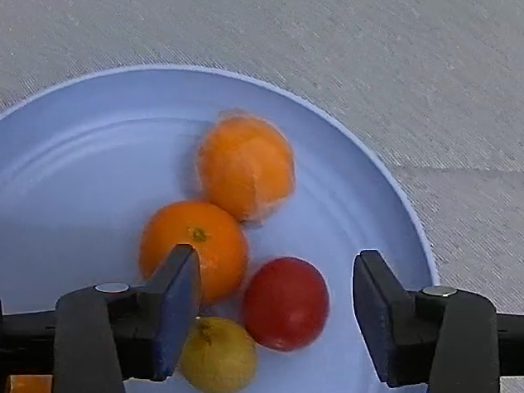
Operator: If the red tomato seen at (285, 303) were picked up and set down at the plate seen at (63, 197), which way would it have moved across the image: left or right?
Robot: left
Operator: Is the red tomato seen at (285, 303) too wide for fingers limited to a 20 mm opening? (Y/N)
Robot: Y
Operator: Image question: is the plate seen at (63, 197) up or down from the red tomato seen at (285, 303)?
Robot: up
